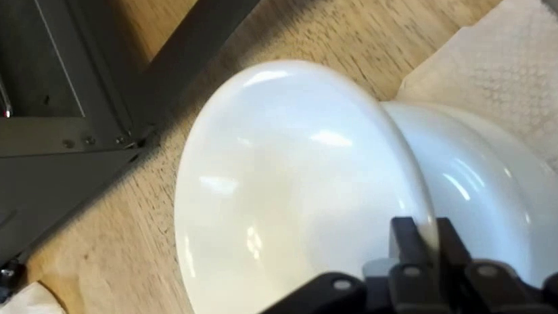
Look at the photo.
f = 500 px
(1) which one is more distant the white bowl @ 289,194 or the spot at pixel 419,187
(A) the white bowl @ 289,194 (B) the spot at pixel 419,187
Solution: (A) the white bowl @ 289,194
(2) I need to know which is nearer the camera, the spot at pixel 48,43 or the spot at pixel 270,186.
(A) the spot at pixel 270,186 (B) the spot at pixel 48,43
Solution: (A) the spot at pixel 270,186
(3) How much distance separates the camera from the spot at pixel 141,210?
(A) 38 centimeters (B) 69 centimeters
Solution: (A) 38 centimeters
(4) What's the depth of the spot at pixel 201,272 in this frame?
(A) 22 centimeters (B) 5 centimeters (C) 47 centimeters (D) 11 centimeters
Solution: (A) 22 centimeters
(5) Can you tell how far the spot at pixel 288,271 is from the camera?
(A) 37 centimeters (B) 22 centimeters
Solution: (B) 22 centimeters
